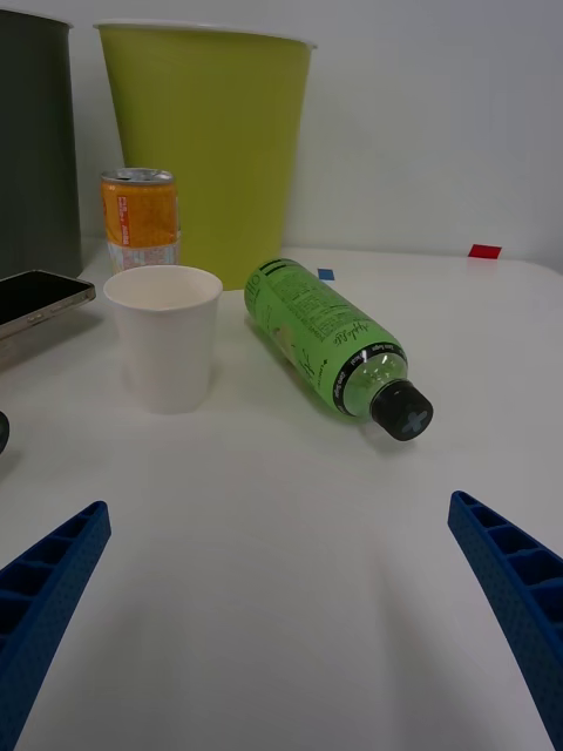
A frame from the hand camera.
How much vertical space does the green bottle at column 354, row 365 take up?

6.5 centimetres

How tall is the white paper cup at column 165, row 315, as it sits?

8.3 centimetres

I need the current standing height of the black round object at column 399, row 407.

4.7 centimetres

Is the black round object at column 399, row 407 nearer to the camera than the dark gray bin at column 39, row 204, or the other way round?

the black round object

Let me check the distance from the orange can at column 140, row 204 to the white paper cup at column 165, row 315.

10.3 centimetres

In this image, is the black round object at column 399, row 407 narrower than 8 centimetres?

yes

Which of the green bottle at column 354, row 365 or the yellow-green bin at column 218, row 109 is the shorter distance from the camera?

the green bottle

